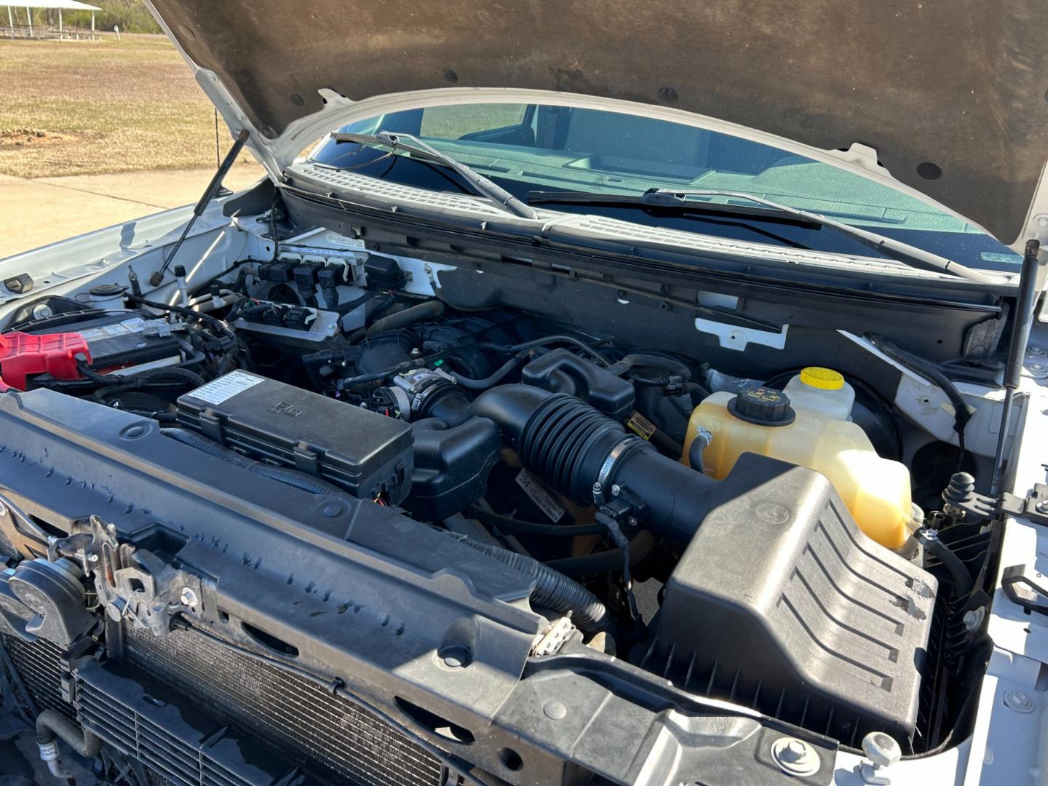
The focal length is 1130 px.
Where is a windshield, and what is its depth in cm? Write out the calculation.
Location: (656, 161)
Edges: (342, 130), (1017, 256)
Size in the image = √((1017 - 342)² + (256 - 130)²) = 687 px
Physical size ≈ 121.7 cm
Depth = focal length · physical size / size in the image = 1130 · 121.7 / 687 = 200.2 cm
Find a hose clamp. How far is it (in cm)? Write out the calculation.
Location: (610, 467)
Edges: (593, 503), (628, 436)
Size in the image = √((628 - 593)² + (503 - 436)²) = 76 px
Physical size ≈ 10.3 cm
Depth = focal length · physical size / size in the image = 1130 · 10.3 / 76 = 153.1 cm
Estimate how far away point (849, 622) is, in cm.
132.5
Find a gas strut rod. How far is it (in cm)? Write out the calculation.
Location: (1017, 351)
Edges: (993, 495), (1035, 240)
Size in the image = √((1035 - 993)² + (495 - 240)²) = 258 px
Physical size ≈ 37.3 cm
Depth = focal length · physical size / size in the image = 1130 · 37.3 / 258 = 163.4 cm
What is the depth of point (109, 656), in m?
1.515
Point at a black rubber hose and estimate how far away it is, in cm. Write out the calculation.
Location: (597, 456)
Edges: (479, 395), (703, 514)
Size in the image = √((703 - 479)² + (514 - 395)²) = 254 px
Physical size ≈ 35.4 cm
Depth = focal length · physical size / size in the image = 1130 · 35.4 / 254 = 157.5 cm
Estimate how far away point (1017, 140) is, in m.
1.501
